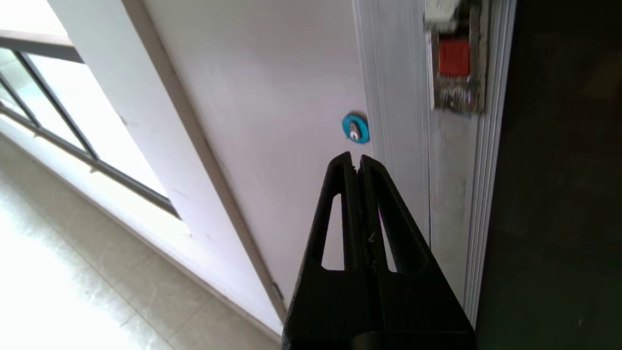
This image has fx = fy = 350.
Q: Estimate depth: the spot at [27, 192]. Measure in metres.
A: About 3.20 m.
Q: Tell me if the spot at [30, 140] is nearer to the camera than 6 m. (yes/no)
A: yes
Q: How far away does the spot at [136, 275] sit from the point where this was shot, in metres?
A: It's 2.09 m away.
